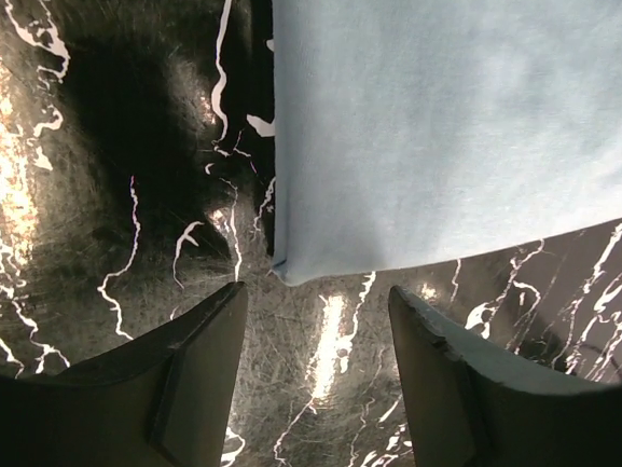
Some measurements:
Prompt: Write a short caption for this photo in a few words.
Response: Gripper near a cloth's corner

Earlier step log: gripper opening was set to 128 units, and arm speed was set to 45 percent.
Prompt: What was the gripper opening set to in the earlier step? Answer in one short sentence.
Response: The gripper opening was set to 128 units.

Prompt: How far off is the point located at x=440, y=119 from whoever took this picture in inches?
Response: Approx. 5 inches.

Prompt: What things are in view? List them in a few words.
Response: Cloth, marbled surface, two gripper fingers

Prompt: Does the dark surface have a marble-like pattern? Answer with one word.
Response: Yes

